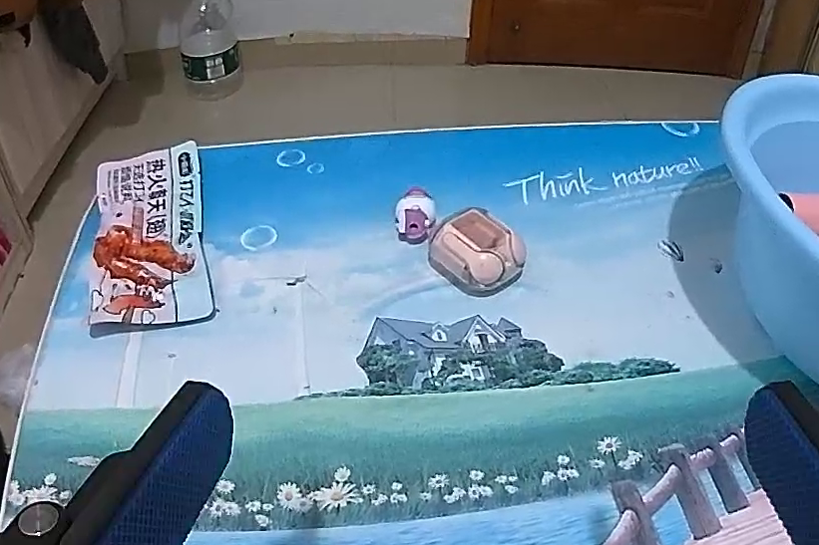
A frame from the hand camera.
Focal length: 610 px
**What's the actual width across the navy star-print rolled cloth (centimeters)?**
Can't see any navy star-print rolled cloth.

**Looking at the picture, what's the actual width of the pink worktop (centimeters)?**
Not found.

